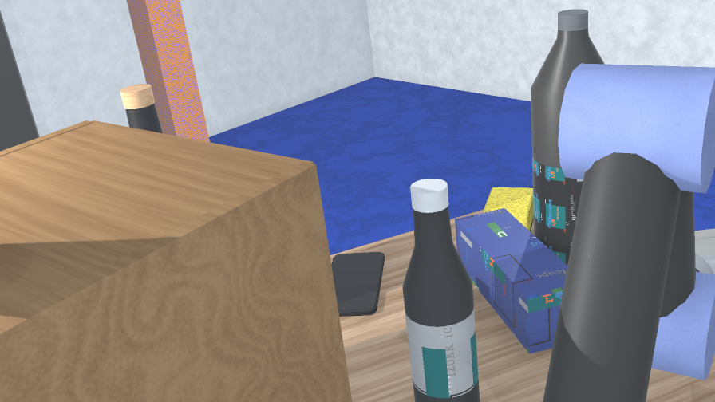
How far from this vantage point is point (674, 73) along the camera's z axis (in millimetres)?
363

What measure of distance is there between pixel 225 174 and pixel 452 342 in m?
0.28

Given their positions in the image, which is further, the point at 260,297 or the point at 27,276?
the point at 260,297

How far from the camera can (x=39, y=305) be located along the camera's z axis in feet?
1.06

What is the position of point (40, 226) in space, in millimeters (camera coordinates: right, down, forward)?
(-175, 14, 407)

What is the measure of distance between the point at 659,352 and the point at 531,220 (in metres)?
0.57

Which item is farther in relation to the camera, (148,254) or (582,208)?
(582,208)

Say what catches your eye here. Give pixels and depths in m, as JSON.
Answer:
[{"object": "phone", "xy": [357, 282], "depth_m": 0.909}, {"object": "box", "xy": [513, 274], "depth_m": 0.773}, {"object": "bottle", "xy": [439, 304], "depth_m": 0.608}]

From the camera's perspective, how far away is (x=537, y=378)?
2.357 ft

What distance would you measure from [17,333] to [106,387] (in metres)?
0.06

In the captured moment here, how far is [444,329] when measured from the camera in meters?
0.62

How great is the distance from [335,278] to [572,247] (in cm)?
56.4

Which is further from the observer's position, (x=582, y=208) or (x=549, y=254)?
(x=549, y=254)

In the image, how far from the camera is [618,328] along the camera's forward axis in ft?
1.17

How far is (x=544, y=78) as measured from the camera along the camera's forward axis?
0.77 metres

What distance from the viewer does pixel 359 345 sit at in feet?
2.63

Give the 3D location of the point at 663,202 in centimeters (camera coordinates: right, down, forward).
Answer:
(15.0, 0.1, 36.3)

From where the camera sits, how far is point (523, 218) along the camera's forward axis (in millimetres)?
954
